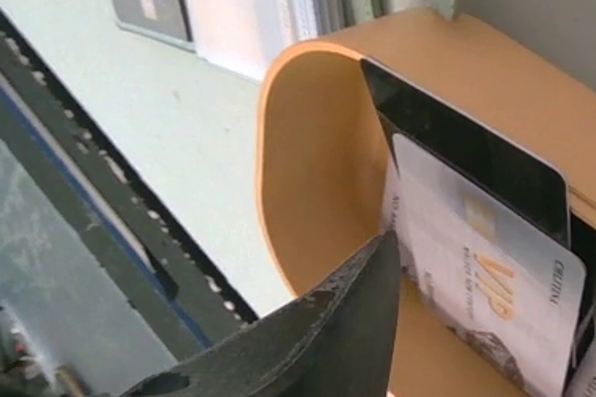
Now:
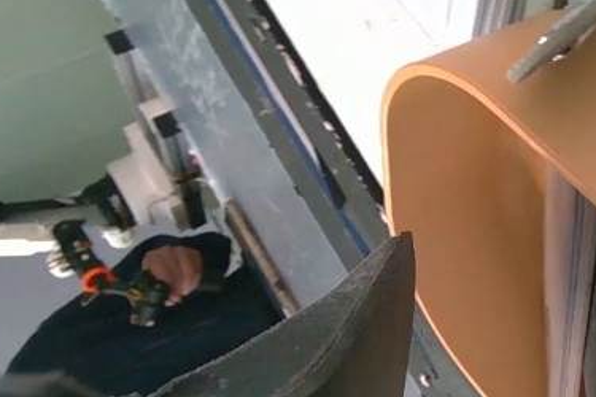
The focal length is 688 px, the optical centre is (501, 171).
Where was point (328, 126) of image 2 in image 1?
[153, 214]
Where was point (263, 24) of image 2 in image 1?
[84, 136]
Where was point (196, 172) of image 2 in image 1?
[21, 356]
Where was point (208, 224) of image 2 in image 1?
out of view
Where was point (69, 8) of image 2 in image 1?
out of view
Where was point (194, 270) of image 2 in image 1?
out of view
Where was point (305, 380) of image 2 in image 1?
on the gripper
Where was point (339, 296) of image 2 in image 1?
on the gripper
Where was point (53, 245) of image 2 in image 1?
out of view
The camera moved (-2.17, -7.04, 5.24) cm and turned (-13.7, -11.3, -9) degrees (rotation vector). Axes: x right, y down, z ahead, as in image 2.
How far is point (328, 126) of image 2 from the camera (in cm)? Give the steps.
In image 1: (153, 214)
Lens distortion: small
Without the rotation = (153, 214) rotated by (13.7, 11.3, 9) degrees = (315, 9)
Parallax in y = 9 − 126 = -117 px
Pixels from centre = 9 − 171 = -162 px
Depth = (focal length × move down − pixels from centre × move ahead) ÷ parallax = (688 × (-7.04) − (-162) × 5.24) ÷ (-117) = (-4843.52 − (-848.88)) ÷ (-117) = -3994.64 ÷ (-117) = 34.1 cm
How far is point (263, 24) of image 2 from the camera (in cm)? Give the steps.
In image 1: (84, 136)
Lens distortion: small
Without the rotation = (84, 136) rotated by (13.7, 11.3, 9) degrees = (259, -76)
Parallax in y = -76 − 24 = -100 px
Pixels from centre = -76 − 171 = -247 px
Depth = (focal length × move down − pixels from centre × move ahead) ÷ parallax = (688 × (-7.04) − (-247) × 5.24) ÷ (-100) = (-4843.52 − (-1294.28)) ÷ (-100) = -3549.24 ÷ (-100) = 35.5 cm
